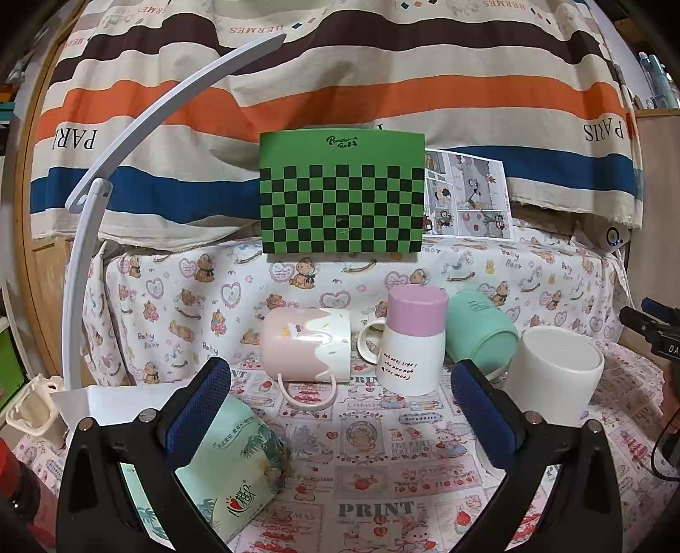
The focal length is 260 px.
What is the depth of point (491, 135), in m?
0.378
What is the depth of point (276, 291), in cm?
30.5
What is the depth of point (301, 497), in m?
0.144
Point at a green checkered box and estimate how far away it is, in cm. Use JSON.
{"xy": [342, 193], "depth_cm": 25.9}
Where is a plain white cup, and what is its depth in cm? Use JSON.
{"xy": [553, 374], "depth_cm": 11.3}
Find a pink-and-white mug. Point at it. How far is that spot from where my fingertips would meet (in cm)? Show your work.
Where the fingertips would meet: pixel (337, 352), depth ≈ 13.1 cm
Pink-and-white mug: pixel (304, 349), depth ≈ 25.2 cm
Forward = object depth - fingertip depth = 25.2 - 13.1 = 12.1 cm
Right of the fingertips ≈ -3.3 cm
Down from the fingertips ≈ 2.9 cm
Total distance = √(forward² + right² + down²) = √(12.1² + (-3.3)² + 2.9²) = 12.9 cm
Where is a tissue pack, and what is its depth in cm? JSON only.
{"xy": [232, 464], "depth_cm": 13.4}
